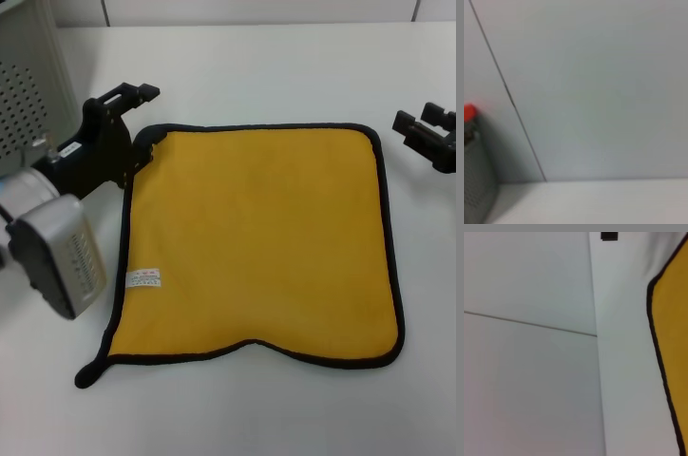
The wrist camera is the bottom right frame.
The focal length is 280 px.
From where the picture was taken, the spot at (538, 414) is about 18.9 in away.
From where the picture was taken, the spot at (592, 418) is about 20.3 in away.
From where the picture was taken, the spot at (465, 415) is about 16.6 in away.
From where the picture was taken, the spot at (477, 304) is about 20.2 in away.
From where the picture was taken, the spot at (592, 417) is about 20.3 in away.
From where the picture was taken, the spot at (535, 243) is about 26.1 in away.
